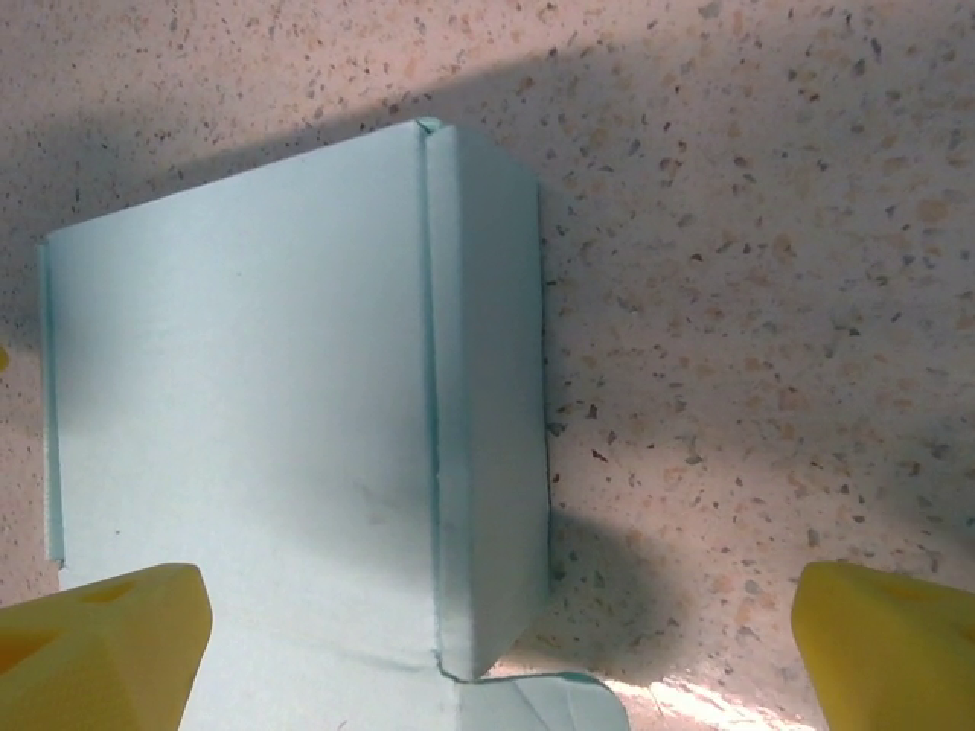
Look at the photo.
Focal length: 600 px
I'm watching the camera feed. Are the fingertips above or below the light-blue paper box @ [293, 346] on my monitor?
below

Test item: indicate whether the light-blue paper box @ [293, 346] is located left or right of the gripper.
left

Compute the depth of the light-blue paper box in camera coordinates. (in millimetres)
126

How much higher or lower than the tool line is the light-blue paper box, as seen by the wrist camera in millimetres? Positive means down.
-21

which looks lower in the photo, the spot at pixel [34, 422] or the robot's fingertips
the robot's fingertips

